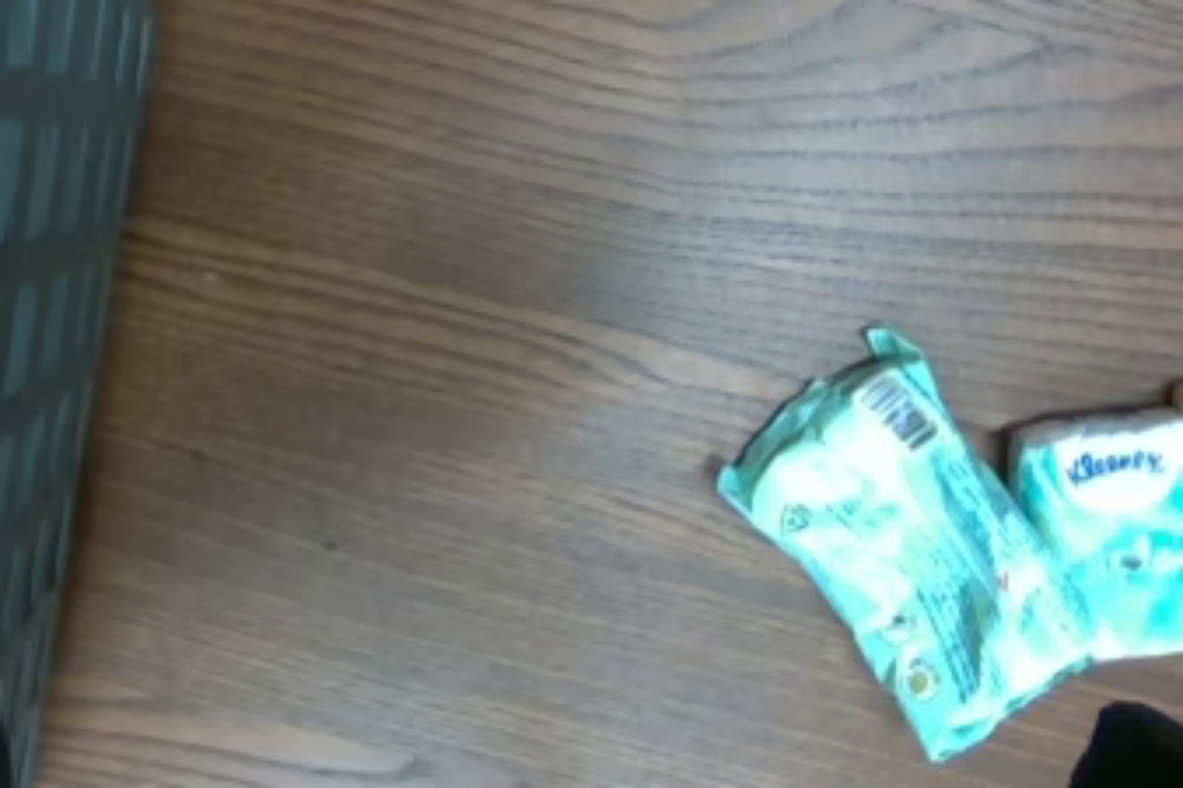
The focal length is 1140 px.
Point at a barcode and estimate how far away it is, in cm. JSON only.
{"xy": [887, 401], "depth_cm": 35.6}
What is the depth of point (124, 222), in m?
0.370
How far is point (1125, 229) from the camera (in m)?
0.369
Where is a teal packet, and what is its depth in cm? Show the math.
Location: (862, 485)
Edge pixels: (801, 398), (1035, 695)
Size in the image = √((1035 - 801)² + (695 - 398)²) = 378 px
Physical size ≈ 11.7 cm
Distance = focal length × physical size / size in the image = 1140 × 11.7 / 378 = 35.3 cm
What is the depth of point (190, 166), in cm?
36.8
